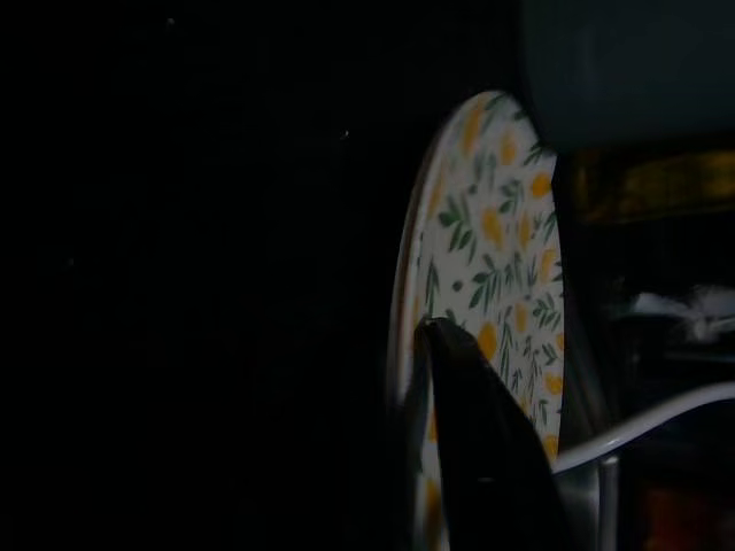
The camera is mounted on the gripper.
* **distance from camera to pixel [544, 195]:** 24.3 cm
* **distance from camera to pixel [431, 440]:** 10.7 cm
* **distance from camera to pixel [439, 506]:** 10.8 cm
